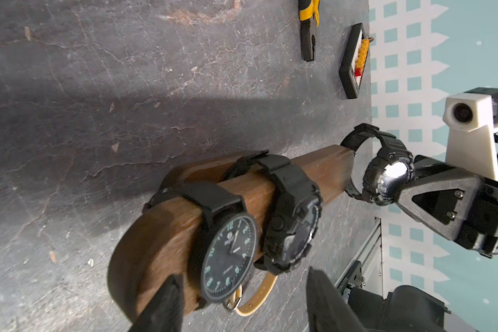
In an unmirrored copy of the camera image, which side of the beige watch at x=245, y=310 would the black watch at x=390, y=172 appear on: left or right? -> right
Sweeping a ruler's edge top-to-bottom across the picture, which object does it meet first, the beige watch at x=245, y=310 or the black watch at x=390, y=172? -> the black watch
Which way would you flick the beige watch at x=245, y=310, right or left from the camera's view, to widen its gap to the black watch at x=390, y=172? -> left
